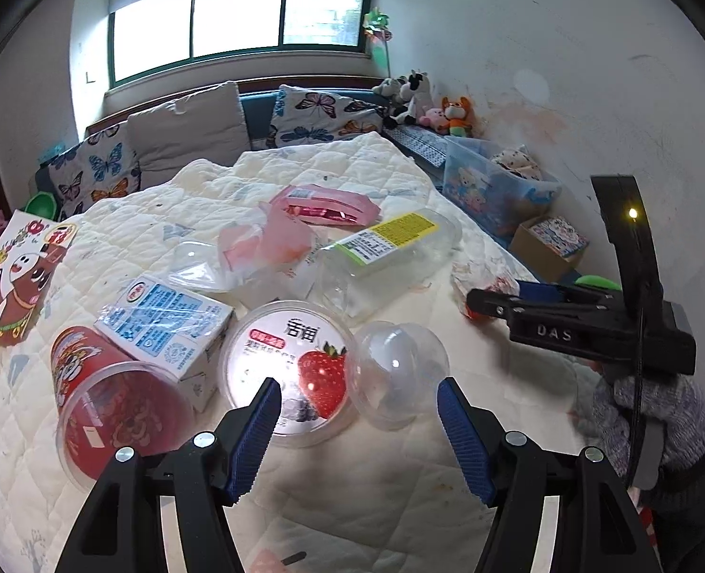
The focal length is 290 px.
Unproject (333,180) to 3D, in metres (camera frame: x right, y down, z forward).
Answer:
(-0.030, -0.165, 0.432)

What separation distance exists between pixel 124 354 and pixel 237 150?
55.59 inches

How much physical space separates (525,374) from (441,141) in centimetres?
126.9

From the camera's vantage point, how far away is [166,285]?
0.190 m

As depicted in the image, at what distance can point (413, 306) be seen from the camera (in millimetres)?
250

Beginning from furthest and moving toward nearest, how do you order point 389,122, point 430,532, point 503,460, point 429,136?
point 389,122, point 429,136, point 430,532, point 503,460

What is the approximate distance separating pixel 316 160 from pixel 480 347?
0.408 m

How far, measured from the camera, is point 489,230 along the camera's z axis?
38.50 inches

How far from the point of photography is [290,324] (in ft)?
0.577

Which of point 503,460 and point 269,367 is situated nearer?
point 503,460

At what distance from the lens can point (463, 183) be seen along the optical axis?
3.407 ft

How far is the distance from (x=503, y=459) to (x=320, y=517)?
11.7cm

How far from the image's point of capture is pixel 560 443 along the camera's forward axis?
0.156 meters

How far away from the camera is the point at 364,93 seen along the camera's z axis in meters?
1.455

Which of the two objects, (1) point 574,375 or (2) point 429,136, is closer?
(1) point 574,375

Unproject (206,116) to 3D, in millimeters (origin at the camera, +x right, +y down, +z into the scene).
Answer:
(-709, -838, 1117)

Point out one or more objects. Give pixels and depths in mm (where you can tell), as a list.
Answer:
- clear plastic dome (398, 370)
- red tub (106, 403)
- blue-and-white carton (164, 322): 165 mm
- strawberry-lidded cup (287, 365): 164 mm

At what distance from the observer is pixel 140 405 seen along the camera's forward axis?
0.500ft
